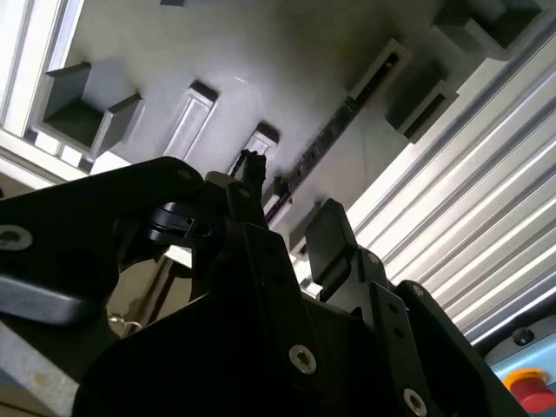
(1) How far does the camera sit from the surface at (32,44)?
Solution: Looks like 20.9cm.
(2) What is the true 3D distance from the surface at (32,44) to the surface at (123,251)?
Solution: Best guess: 20.1cm.
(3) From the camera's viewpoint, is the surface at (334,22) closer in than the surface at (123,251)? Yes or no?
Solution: no
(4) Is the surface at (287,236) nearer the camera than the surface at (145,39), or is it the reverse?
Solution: The surface at (145,39) is closer to the camera.
